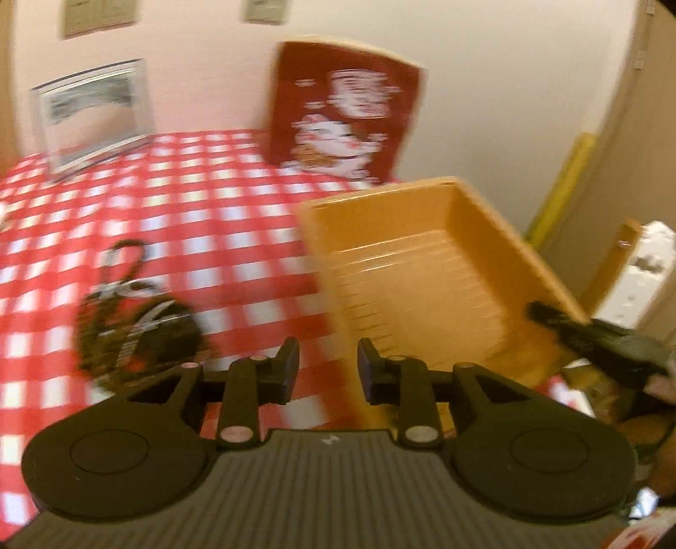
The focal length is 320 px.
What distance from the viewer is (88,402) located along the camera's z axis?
0.593 ft

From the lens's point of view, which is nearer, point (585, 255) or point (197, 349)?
point (197, 349)

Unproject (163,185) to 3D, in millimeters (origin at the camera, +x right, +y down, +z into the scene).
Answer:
(-248, -123, 413)

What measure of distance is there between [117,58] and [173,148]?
23.6cm

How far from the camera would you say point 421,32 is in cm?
56.6

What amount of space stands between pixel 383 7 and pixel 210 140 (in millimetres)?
474

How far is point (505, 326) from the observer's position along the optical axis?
0.929 ft

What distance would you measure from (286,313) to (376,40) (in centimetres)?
62.3

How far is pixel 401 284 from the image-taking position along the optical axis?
1.137 feet

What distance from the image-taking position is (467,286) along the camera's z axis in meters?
0.329

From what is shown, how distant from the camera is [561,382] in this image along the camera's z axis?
0.281 m

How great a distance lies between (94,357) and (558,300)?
39.5 cm

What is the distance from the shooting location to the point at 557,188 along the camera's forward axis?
3.854ft

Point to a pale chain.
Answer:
[135, 321]

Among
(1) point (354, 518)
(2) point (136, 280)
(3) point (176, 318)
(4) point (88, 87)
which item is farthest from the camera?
(4) point (88, 87)

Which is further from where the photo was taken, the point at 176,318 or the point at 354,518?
the point at 176,318

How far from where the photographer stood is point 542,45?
25.42 inches

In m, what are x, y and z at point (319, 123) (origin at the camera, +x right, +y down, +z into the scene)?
(-0.017, -0.230, 0.463)
